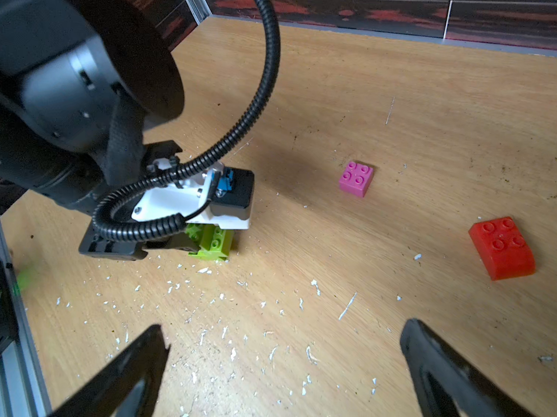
1. Viewed upside down, would the pink studded plastic brick at (355, 181) look higher in the photo than the red studded plastic brick at (503, 249)?
no
2. Suppose the pink studded plastic brick at (355, 181) and the red studded plastic brick at (503, 249) switched positions. On which side of the red studded plastic brick at (503, 249) would the pink studded plastic brick at (355, 181) then be, right or left?
right
3. If the photo is flipped horizontally, on which side of the red studded plastic brick at (503, 249) would the pink studded plastic brick at (355, 181) appear: left or right?
right
